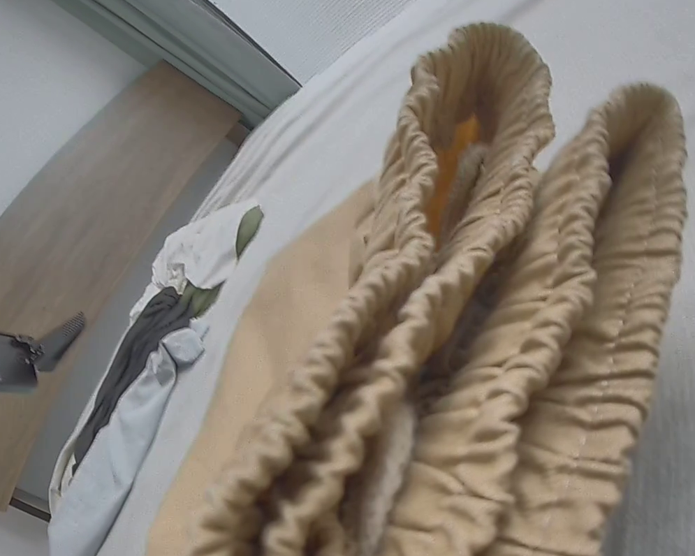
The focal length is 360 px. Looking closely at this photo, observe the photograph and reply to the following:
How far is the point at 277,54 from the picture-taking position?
4.002 feet

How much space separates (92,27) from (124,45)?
0.548 feet

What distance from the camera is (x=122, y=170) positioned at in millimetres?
1006

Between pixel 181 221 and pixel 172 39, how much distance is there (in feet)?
2.181

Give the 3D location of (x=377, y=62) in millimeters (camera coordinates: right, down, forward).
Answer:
(49, -351, 547)

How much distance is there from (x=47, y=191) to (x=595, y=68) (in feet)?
3.979

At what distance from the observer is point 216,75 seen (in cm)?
120.3

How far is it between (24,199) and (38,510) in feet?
2.733

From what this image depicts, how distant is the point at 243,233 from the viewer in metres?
0.495

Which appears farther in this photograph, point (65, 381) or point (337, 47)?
point (337, 47)

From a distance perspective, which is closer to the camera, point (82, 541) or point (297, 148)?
point (82, 541)

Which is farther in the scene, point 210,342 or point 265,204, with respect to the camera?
point 265,204

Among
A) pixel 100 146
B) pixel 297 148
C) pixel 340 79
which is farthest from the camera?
pixel 100 146

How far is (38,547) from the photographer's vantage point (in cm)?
63.6

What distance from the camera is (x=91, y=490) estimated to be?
1.167ft

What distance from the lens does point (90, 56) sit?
1.067 metres

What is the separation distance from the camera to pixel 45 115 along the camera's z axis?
921 mm

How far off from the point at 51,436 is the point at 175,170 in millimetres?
890

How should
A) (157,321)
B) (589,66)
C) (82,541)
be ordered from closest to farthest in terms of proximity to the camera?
(589,66) → (82,541) → (157,321)

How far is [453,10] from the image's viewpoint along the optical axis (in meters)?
0.468

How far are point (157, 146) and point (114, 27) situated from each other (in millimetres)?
554

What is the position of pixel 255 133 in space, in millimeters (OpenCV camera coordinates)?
(-336, -537, 1275)

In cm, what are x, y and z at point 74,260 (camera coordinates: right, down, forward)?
(-75.2, -6.1, 85.4)
